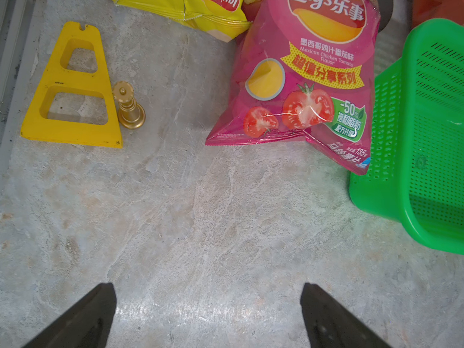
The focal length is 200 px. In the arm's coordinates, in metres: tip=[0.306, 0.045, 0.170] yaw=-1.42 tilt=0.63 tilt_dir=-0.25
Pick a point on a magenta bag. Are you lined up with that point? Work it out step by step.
Magenta bag: at (302, 95)
Spot straight below the gripper: (174, 232)
Offset right in the image ≈ 0.116 m
Offset up in the image ≈ 0.136 m
Image right, in the arm's axes = (cos(yaw), sin(yaw)) = (cos(-1.42), sin(-1.42)) = (0.150, -0.989)
Image up, in the arm's axes = (-sin(yaw), cos(yaw)) = (0.989, 0.150)
Move = offset right × image right + offset up × image up = 0.116 × (0.150, -0.989) + 0.136 × (0.989, 0.150) = (0.152, -0.094) m
Goal = tip + move = (0.306, 0.045) + (0.152, -0.094) = (0.458, -0.049) m
Length of the move = √(0.152² + (-0.094)²) = 0.179 m
Lined up (within 0.02 m)? 0.179 ≥ 0.02, so no
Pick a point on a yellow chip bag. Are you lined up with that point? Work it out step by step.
Yellow chip bag: at (205, 8)
Spot straight below the gripper: (174, 232)
Offset right in the image ≈ 0.024 m
Offset up in the image ≈ 0.231 m
Image right, in the arm's axes = (cos(yaw), sin(yaw)) = (cos(-1.42), sin(-1.42)) = (0.150, -0.989)
Image up, in the arm's axes = (-sin(yaw), cos(yaw)) = (0.989, 0.150)
Move = offset right × image right + offset up × image up = 0.024 × (0.150, -0.989) + 0.231 × (0.989, 0.150) = (0.232, 0.011) m
Goal = tip + move = (0.306, 0.045) + (0.232, 0.011) = (0.538, 0.056) m
Length of the move = √(0.232² + 0.011²) = 0.232 m
Lined up (within 0.02 m)? 0.232 ≥ 0.02, so no
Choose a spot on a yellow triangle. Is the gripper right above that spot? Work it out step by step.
Yellow triangle: at (61, 80)
Spot straight below the gripper: (174, 232)
Offset right in the image ≈ -0.124 m
Offset up in the image ≈ 0.160 m
Image right, in the arm's axes = (cos(yaw), sin(yaw)) = (cos(-1.42), sin(-1.42)) = (0.150, -0.989)
Image up, in the arm's axes = (-sin(yaw), cos(yaw)) = (0.989, 0.150)
Move = offset right × image right + offset up × image up = -0.124 × (0.150, -0.989) + 0.160 × (0.989, 0.150) = (0.140, 0.147) m
Goal = tip + move = (0.306, 0.045) + (0.140, 0.147) = (0.446, 0.192) m
Length of the move = √(0.140² + 0.147²) = 0.203 m
Lined up (within 0.02 m)? 0.203 ≥ 0.02, so no
